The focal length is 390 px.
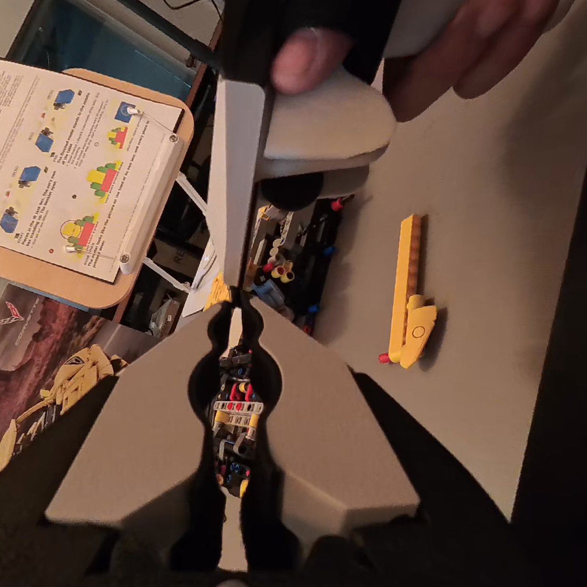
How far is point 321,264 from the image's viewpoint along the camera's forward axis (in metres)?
0.299

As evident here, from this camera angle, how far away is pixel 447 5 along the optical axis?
153 millimetres

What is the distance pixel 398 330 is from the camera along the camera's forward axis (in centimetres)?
19.6

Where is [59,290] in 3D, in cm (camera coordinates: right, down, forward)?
(-33.0, -0.2, 50.0)

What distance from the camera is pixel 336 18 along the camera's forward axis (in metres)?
0.121

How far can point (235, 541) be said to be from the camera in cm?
24.3

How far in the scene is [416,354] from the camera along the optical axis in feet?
0.590

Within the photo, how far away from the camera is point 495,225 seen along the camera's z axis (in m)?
0.188

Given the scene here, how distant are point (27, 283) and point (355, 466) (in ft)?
1.893

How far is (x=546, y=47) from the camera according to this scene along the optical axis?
214mm

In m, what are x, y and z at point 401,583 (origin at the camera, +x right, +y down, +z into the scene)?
(0.015, 0.041, 0.053)

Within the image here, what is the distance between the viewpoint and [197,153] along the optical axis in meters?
2.713

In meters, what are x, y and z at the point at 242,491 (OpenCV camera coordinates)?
(-0.034, 0.130, 0.234)

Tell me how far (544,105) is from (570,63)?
0.70 inches
